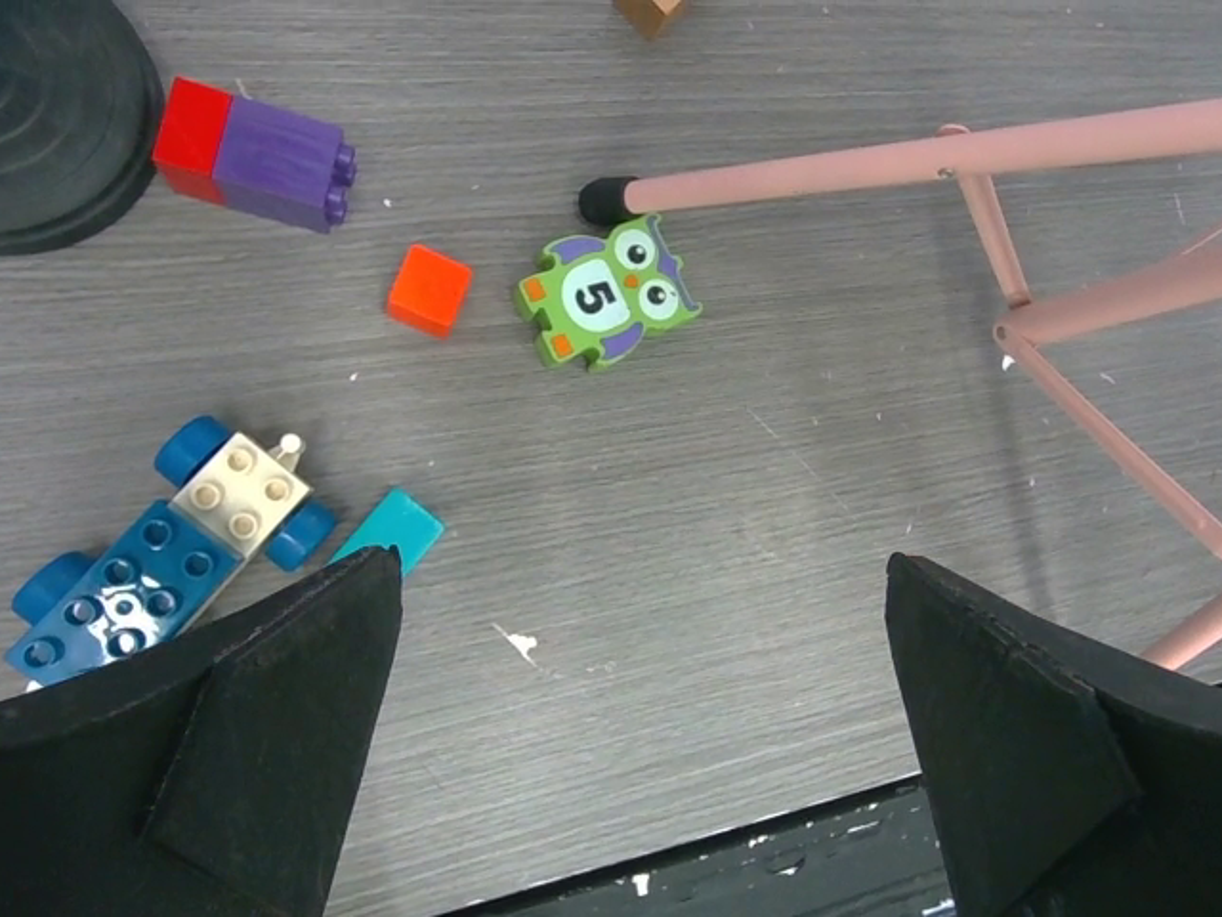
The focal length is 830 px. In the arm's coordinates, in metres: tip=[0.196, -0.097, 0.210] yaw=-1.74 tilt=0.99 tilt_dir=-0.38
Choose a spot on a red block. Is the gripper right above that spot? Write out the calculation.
Red block: pixel (197, 104)
Spot straight below the gripper: (499, 546)
Offset right in the image ~ -0.113 m
Offset up in the image ~ 0.154 m
Image right, in the arm's axes = (cos(yaw), sin(yaw)) = (cos(-1.74), sin(-1.74)) = (-0.168, -0.986)
Image up, in the arm's axes = (-sin(yaw), cos(yaw)) = (0.986, -0.168)
Move = offset right * image right + offset up * image up = -0.113 * (-0.168, -0.986) + 0.154 * (0.986, -0.168) = (0.171, 0.086) m
Target = tip + move = (0.196, -0.097) + (0.171, 0.086) = (0.367, -0.011) m
Length of the move = sqrt(0.171**2 + 0.086**2) = 0.191 m
Lined up (within 0.02 m)? 0.191 >= 0.02, so no
